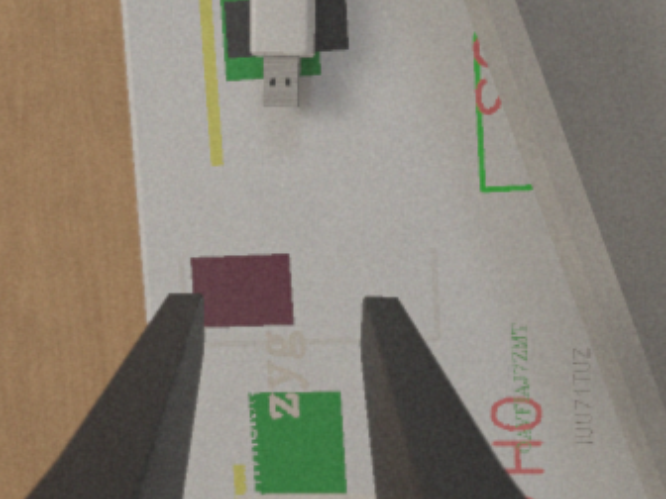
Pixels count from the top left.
Depth of pixel (x=44, y=400) from the viewer (cm)?
91.7
Relative to the camera, is pixel (x=597, y=416) nearer than pixel (x=74, y=111)?
yes
Is distance camera to pixel (x=228, y=151) smaller than 40cm?
yes
Distance of pixel (x=417, y=260) from the lens (cm)?
19.9
Estimate the distance that separates pixel (x=74, y=111) and pixel (x=573, y=480). [cm]
75.7
Work out how far pixel (x=573, y=480) is from the camera's viewpoint. [cm]
20.6
In this picture, how far from the camera is pixel (x=460, y=115) (cm)?
19.2
